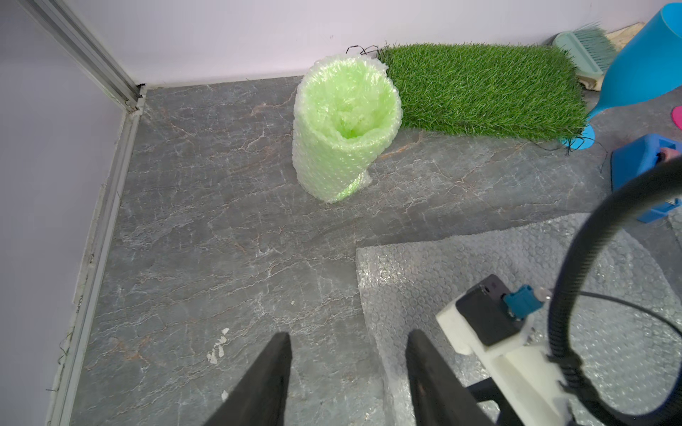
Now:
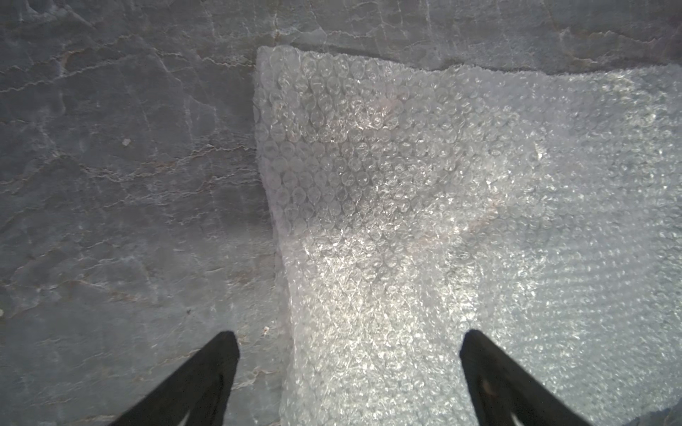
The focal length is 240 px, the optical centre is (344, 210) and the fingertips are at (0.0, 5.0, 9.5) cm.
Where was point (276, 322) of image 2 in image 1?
[372, 408]
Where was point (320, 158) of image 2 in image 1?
[389, 294]
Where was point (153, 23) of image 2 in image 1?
[305, 248]
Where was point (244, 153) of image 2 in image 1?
[346, 300]
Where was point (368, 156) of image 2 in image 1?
[414, 289]
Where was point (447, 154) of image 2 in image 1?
[457, 281]
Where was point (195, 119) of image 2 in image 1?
[322, 286]
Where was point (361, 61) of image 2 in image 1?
[401, 245]
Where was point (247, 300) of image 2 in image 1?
[354, 392]
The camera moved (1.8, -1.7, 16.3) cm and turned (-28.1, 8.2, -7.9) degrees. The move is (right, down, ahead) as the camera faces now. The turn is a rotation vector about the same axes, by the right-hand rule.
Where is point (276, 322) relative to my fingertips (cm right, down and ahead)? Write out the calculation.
In image 1: (372, 408)
Lens distortion: small, but non-square pixels can throw off triangulation
Estimated depth ~ 17.1 cm
Right of the camera ~ -4.9 cm
Down from the camera ~ 7.5 cm
From the fingertips = (right, down, depth) - fingertips = (-4.9, 7.5, 17.1) - (0.0, 5.0, 9.5) = (-4.9, 2.5, 7.6) cm
Would closing now pinch that exact spot? no
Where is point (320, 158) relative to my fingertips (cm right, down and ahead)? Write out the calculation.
In image 1: (389, 294)
Lens distortion: small, but non-square pixels can throw off triangulation
Estimated depth ~ 16.6 cm
Right of the camera ~ -1.6 cm
Down from the camera ~ -3.3 cm
From the fingertips = (right, down, depth) - fingertips = (-1.6, -3.3, 16.6) - (0.0, 5.0, 9.5) = (-1.6, -8.3, 7.1) cm
Would closing now pinch that exact spot? no
